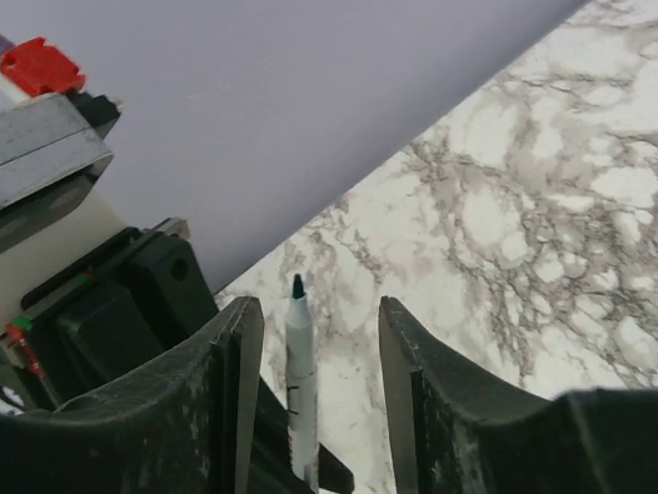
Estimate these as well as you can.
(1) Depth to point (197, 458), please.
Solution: Estimated at 0.079 metres.
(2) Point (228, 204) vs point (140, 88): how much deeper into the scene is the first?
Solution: It's 0.110 metres deeper.
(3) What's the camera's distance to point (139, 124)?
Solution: 0.587 metres or so.
